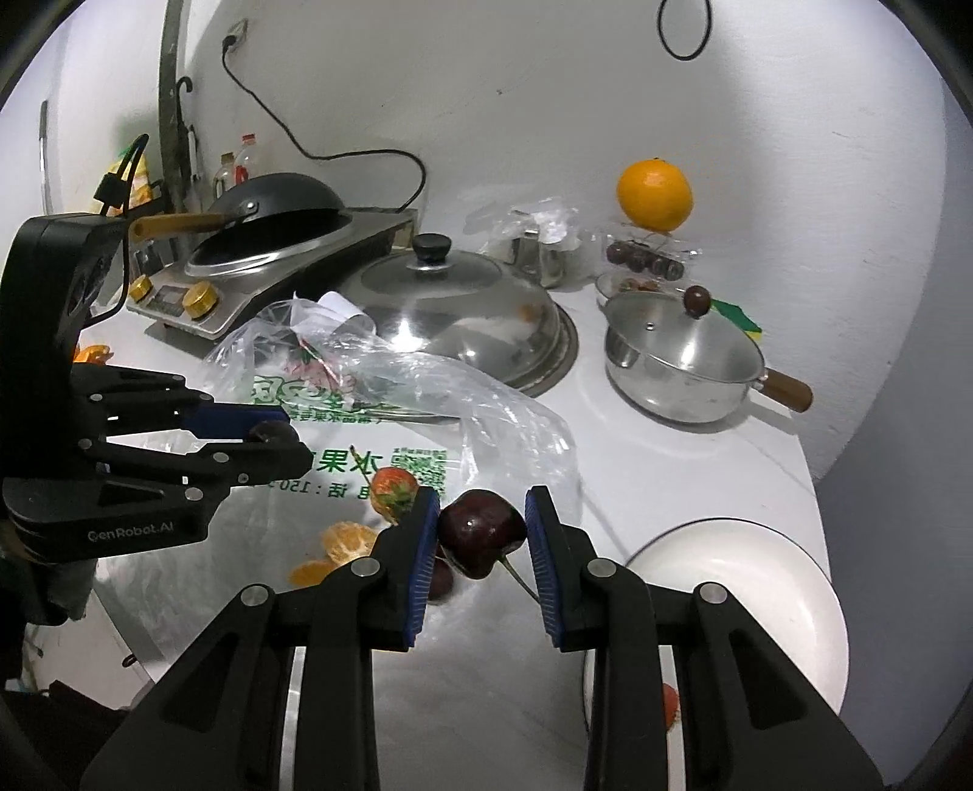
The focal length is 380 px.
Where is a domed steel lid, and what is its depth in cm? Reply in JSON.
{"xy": [463, 311], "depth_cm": 33.8}
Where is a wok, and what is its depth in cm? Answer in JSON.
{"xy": [274, 213], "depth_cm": 45.1}
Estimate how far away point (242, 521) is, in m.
0.21
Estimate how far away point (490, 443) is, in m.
0.23
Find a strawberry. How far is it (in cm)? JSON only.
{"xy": [394, 487], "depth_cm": 21.2}
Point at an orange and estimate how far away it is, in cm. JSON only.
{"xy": [654, 192], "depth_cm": 33.7}
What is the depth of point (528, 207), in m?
0.46
